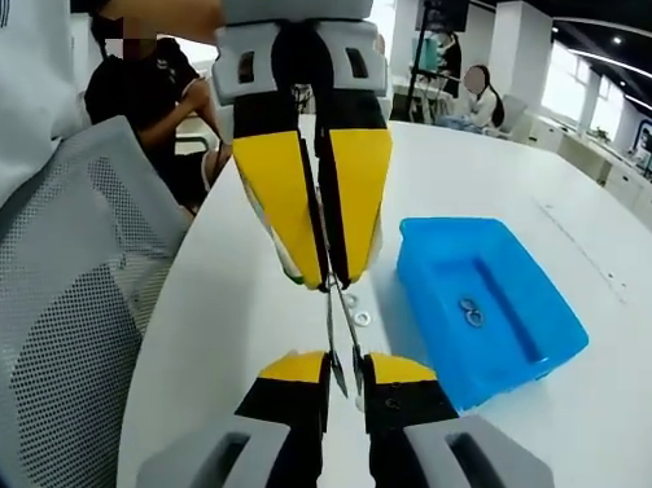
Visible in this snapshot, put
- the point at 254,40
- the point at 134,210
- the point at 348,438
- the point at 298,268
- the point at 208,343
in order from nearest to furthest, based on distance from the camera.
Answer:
the point at 298,268 < the point at 254,40 < the point at 348,438 < the point at 208,343 < the point at 134,210

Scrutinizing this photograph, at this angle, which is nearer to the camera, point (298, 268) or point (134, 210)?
point (298, 268)

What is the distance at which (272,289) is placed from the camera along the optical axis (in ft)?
0.775

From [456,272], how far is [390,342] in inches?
4.47

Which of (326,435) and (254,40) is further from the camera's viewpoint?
(326,435)

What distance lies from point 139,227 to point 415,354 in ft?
0.983

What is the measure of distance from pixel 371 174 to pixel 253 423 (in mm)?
76

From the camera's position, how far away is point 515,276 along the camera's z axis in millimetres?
219

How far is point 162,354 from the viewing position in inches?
6.79

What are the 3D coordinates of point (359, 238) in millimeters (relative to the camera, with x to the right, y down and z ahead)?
(9, -1, 73)

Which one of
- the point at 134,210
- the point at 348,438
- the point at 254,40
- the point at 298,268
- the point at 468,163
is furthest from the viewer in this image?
the point at 468,163

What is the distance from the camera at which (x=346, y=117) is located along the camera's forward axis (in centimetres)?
8.3

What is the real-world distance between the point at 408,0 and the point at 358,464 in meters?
4.859

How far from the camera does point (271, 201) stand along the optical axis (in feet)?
0.238

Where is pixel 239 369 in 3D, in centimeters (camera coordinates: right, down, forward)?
(-6.3, 8.9, 17.4)

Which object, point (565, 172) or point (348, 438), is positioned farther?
point (565, 172)

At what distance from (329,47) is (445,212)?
0.307 meters

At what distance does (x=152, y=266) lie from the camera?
0.261 metres

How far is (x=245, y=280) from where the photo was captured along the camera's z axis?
0.242 meters

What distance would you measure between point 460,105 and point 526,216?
2.244 m

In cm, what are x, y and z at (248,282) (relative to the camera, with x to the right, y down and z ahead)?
(-7.1, 3.5, 24.0)

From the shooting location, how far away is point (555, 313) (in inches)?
6.47

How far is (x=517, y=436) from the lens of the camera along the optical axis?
4.87 inches
